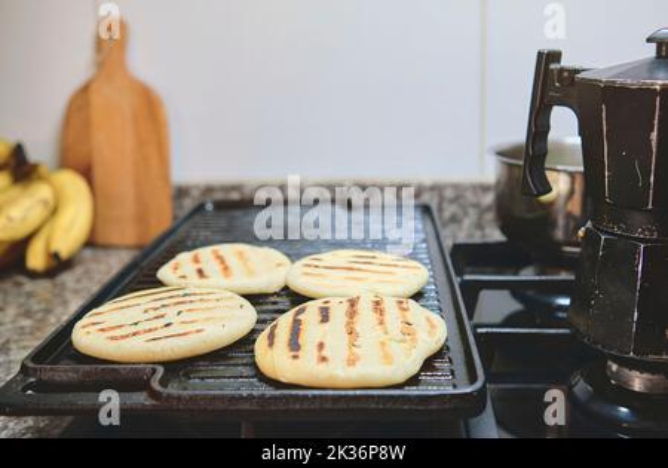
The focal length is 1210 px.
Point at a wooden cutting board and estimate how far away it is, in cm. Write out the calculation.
Location: (120, 149)
Edges: (103, 39), (135, 244)
Span in the image = √((135 - 103)² + (244 - 39)²) = 207 px
Actual span ≈ 27.7 cm
Depth = focal length × actual span / span in the image = 1210 × 27.7 / 207 = 161.9 cm
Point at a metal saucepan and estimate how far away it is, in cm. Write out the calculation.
Location: (547, 210)
Edges: (547, 257), (549, 141)
Span in the image = √((549 - 547)² + (257 - 141)²) = 116 px
Actual span ≈ 12.9 cm
Depth = focal length × actual span / span in the image = 1210 × 12.9 / 116 = 134.6 cm
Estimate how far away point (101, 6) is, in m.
1.60
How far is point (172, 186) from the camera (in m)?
1.65
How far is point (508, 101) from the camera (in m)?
1.59
